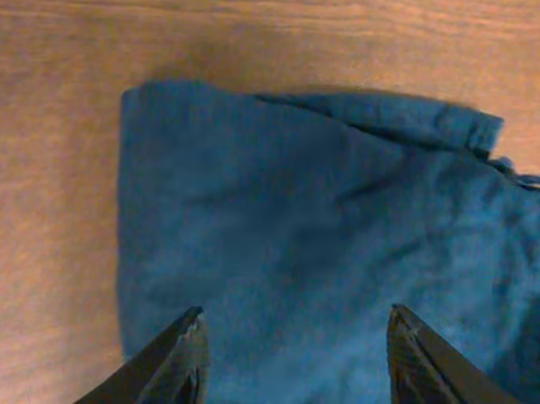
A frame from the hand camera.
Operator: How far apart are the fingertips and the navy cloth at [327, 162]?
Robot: 11.3 centimeters
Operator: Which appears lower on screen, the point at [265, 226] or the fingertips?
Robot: the fingertips
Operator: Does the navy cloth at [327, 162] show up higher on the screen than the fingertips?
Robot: yes
